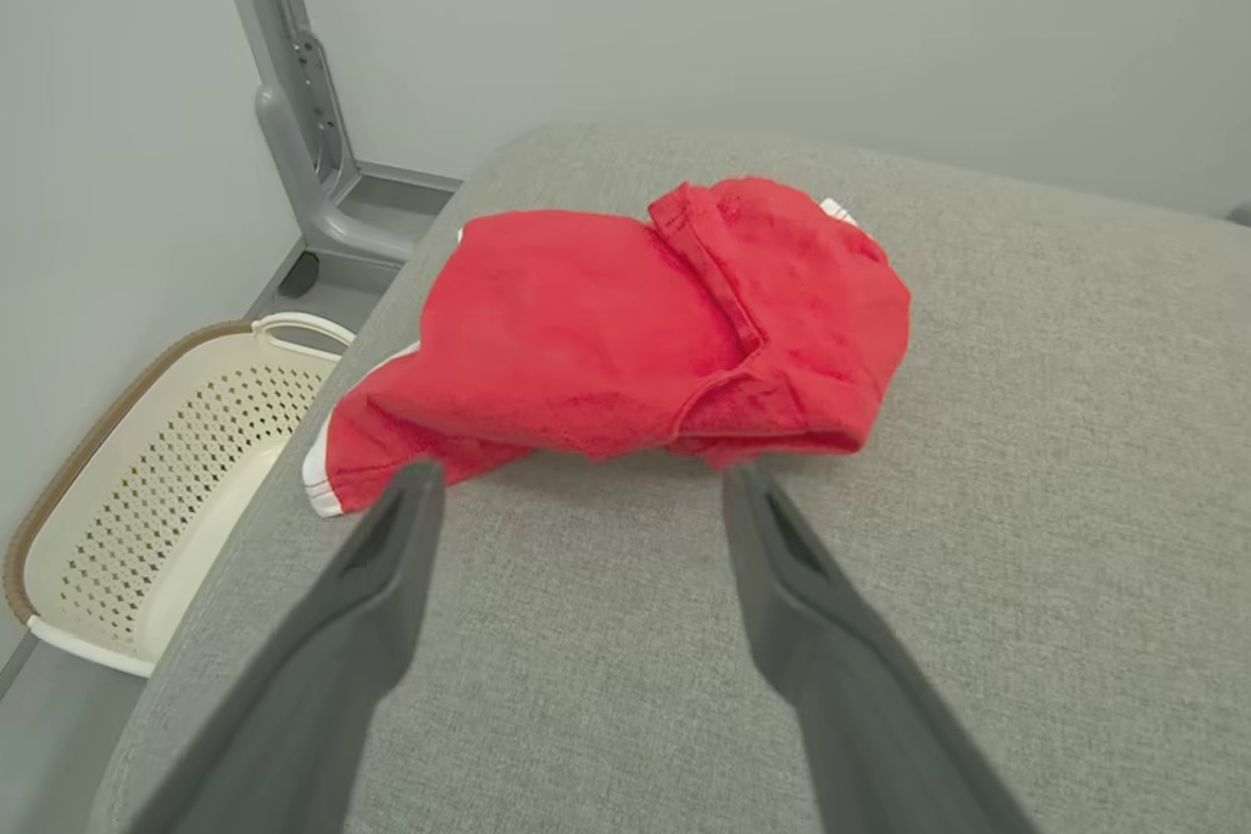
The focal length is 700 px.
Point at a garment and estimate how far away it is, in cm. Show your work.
Location: (695, 332)
Opposite edges: (381, 364), (908, 301)
Size in the image = sqrt((908 - 381)^2 + (364 - 301)^2) = 531 px
True size: about 21.0 cm
Distance from the camera = focal length * true size / size in the image = 700 * 21.0 / 531 = 27.7 cm
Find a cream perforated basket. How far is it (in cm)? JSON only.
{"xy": [131, 519], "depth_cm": 60.2}
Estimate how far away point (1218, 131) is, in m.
0.583
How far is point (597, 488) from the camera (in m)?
0.285
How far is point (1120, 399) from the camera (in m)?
0.298
